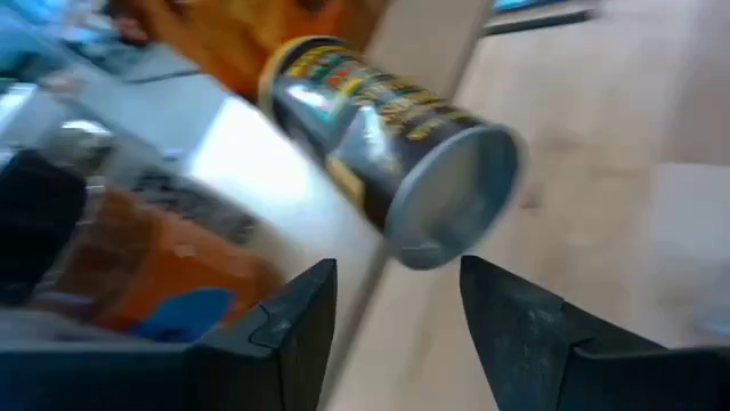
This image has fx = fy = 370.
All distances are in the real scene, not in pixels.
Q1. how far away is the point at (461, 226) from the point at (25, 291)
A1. 0.126 meters

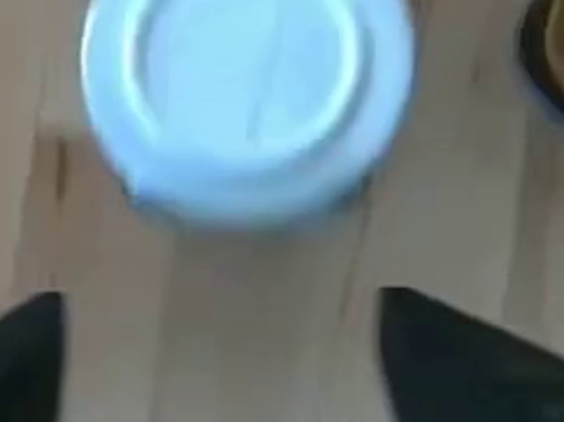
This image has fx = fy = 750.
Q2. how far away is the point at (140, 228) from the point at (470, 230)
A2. 0.089 meters

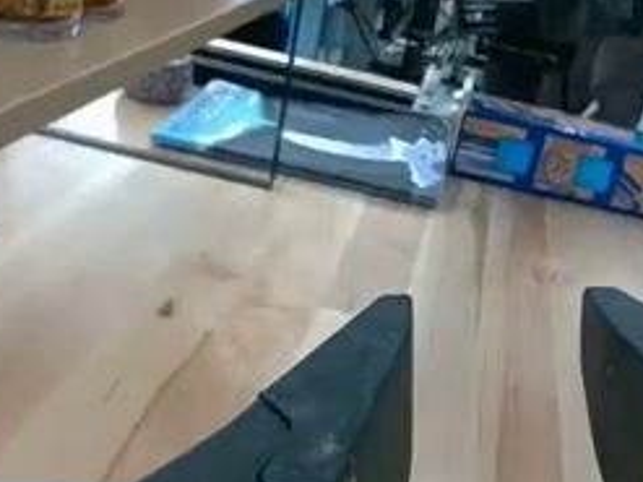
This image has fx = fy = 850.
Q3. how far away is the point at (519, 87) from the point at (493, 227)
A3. 0.186 meters

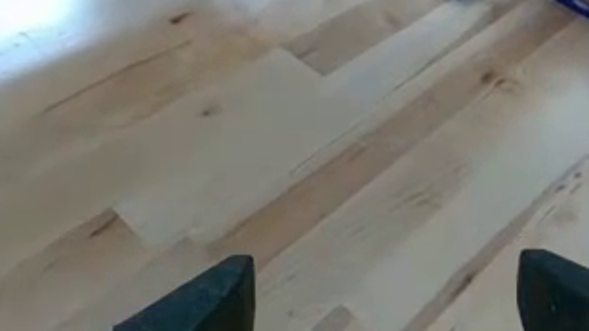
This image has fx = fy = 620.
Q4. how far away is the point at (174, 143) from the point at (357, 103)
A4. 0.133 meters

